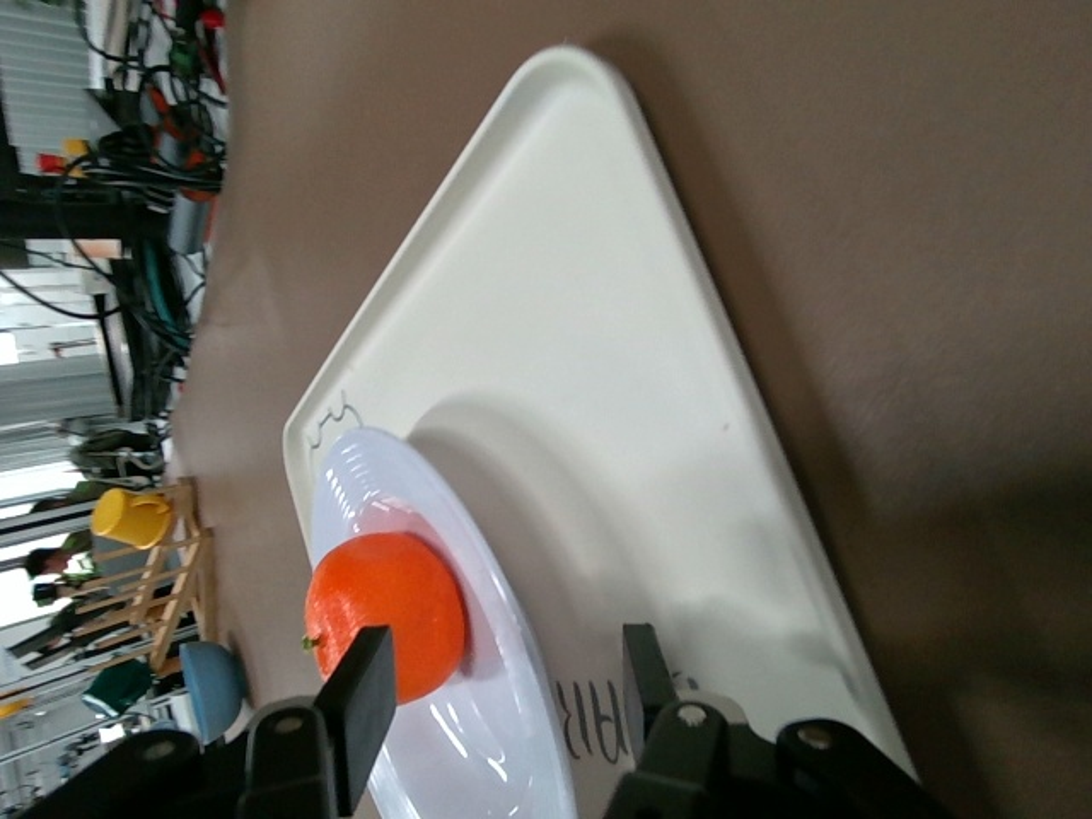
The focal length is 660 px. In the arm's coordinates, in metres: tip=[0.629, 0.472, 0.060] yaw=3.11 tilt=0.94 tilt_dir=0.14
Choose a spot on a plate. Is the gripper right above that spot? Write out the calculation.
Plate: pixel (412, 488)
Going straight down, the gripper lands at: (661, 583)
Gap right in the image: about -0.114 m
Gap up in the image: about 0.002 m
Image right, in the arm's axes = (cos(yaw), sin(yaw)) = (cos(3.11), sin(3.11)) = (-1.000, 0.032)
Image up, in the arm's axes = (-sin(yaw), cos(yaw)) = (-0.032, -1.000)
Move = gap right * image right + gap up * image up = -0.114 * (-1.000, 0.032) + 0.002 * (-0.032, -1.000) = (0.114, -0.006) m
Goal = tip + move = (0.629, 0.472) + (0.114, -0.006) = (0.743, 0.466) m
Length of the move = sqrt(0.114^2 + (-0.006)^2) = 0.114 m
Lined up (within 0.02 m)? 0.114 >= 0.02, so no
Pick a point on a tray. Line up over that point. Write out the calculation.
Tray: pixel (579, 340)
Going straight down, the gripper lands at: (661, 583)
Gap right in the image: about -0.037 m
Gap up in the image: about 0.069 m
Image right, in the arm's axes = (cos(yaw), sin(yaw)) = (cos(3.11), sin(3.11)) = (-1.000, 0.032)
Image up, in the arm's axes = (-sin(yaw), cos(yaw)) = (-0.032, -1.000)
Move = gap right * image right + gap up * image up = -0.037 * (-1.000, 0.032) + 0.069 * (-0.032, -1.000) = (0.035, -0.070) m
Goal = tip + move = (0.629, 0.472) + (0.035, -0.070) = (0.664, 0.402) m
Length of the move = sqrt(0.035^2 + (-0.070)^2) = 0.078 m
Lined up to begin with (within 0.02 m)? 0.078 >= 0.02, so no
